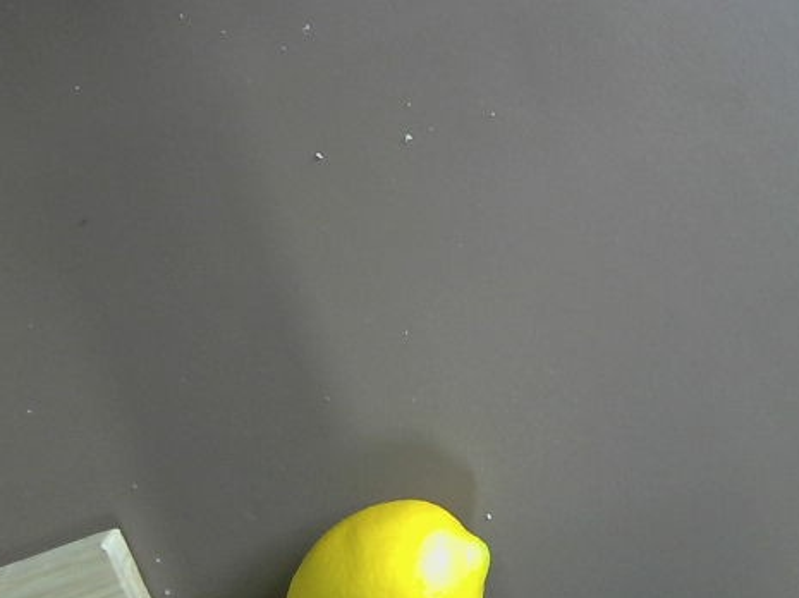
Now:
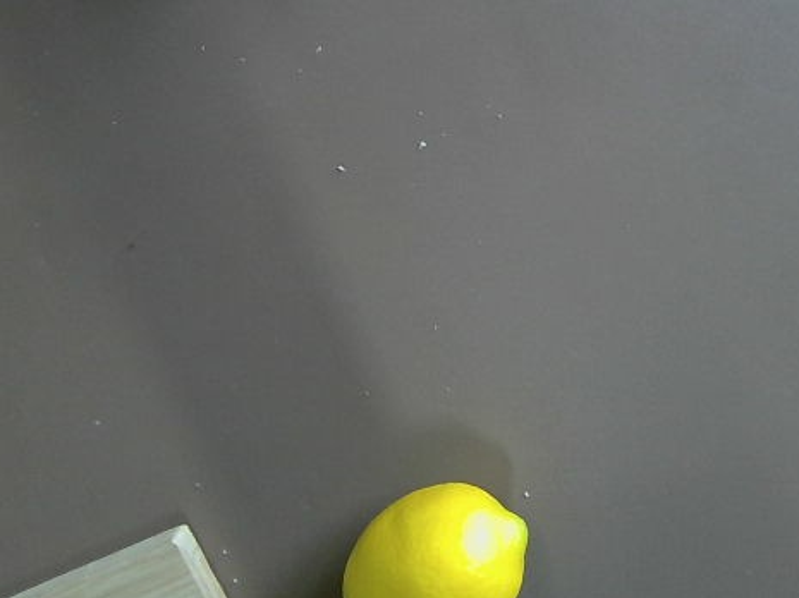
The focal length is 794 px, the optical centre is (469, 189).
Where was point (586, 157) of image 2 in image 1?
[579, 164]
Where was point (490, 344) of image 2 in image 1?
[463, 355]
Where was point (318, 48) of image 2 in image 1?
[306, 27]
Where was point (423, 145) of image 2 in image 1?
[409, 138]
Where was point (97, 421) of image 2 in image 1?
[31, 409]
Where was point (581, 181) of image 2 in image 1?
[572, 189]
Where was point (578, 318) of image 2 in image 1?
[557, 334]
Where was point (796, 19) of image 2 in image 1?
out of view
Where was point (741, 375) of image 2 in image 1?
[721, 405]
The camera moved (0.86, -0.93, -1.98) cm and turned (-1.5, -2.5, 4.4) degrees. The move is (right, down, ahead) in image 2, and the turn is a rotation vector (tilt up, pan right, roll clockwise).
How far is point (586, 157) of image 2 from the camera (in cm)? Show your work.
Same point in image 1: (579, 164)
Lens distortion: small
With the camera's turn undone = (579, 164) rotated by (1.5, 2.5, -4.4) degrees = (612, 133)
Shift in x = 612 - 586 = 26 px
Pixels from centre = 612 - 469 = 143 px
Depth = (focal length * move right - pixels from centre * move ahead) / shift = (794 * 0.86 - 143 * (-1.98)) / 26 = (682.84 - (-283.14)) / 26 = 965.98 / 26 = 37.2 cm
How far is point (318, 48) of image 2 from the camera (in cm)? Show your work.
Same point in image 1: (306, 27)
Lens distortion: small
With the camera's turn undone = (306, 27) rotated by (1.5, 2.5, -4.4) degrees = (328, 18)
Shift in y = 18 - 48 = -30 px
Pixels from centre = 18 - 189 = -171 px
Depth = (focal length * move down - pixels from centre * move ahead) / shift = (794 * (-0.93) - (-171) * (-1.98)) / (-30) = (-738.42 - 338.58) / (-30) = -1077 / (-30) = 35.9 cm
